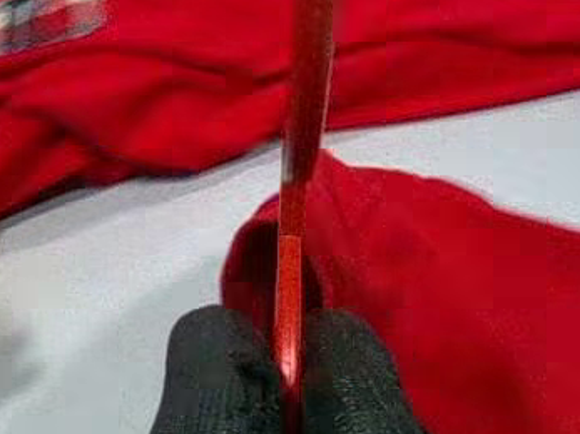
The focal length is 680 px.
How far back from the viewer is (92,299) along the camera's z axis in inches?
12.65

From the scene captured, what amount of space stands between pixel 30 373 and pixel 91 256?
7.9cm

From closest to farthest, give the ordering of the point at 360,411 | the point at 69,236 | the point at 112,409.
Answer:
the point at 360,411 → the point at 112,409 → the point at 69,236

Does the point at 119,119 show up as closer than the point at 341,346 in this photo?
No

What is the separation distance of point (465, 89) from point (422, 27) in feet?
0.16

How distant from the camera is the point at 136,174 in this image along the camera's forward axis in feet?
1.31

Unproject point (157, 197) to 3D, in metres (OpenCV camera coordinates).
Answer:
(-0.076, -0.011, 0.386)

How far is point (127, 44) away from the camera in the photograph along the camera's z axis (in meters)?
0.40

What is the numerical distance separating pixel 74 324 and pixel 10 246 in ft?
0.26

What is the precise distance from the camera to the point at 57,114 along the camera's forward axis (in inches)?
14.32

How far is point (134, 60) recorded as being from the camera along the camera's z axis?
40.2cm

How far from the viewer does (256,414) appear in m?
0.07

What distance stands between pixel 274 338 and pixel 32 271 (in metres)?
0.29

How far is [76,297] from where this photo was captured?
32.3 centimetres

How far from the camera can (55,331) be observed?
30.6 cm

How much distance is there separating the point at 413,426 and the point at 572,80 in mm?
448

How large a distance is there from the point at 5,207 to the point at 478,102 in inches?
11.81

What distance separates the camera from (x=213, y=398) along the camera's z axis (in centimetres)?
6.7

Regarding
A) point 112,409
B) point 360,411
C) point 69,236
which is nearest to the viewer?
point 360,411

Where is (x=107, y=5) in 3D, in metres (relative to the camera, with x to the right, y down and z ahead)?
(-0.115, -0.132, 0.429)

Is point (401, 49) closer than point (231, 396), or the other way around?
point (231, 396)

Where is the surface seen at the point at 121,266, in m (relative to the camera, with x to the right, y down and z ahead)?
(-0.087, 0.025, 0.340)

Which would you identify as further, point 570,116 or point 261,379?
point 570,116
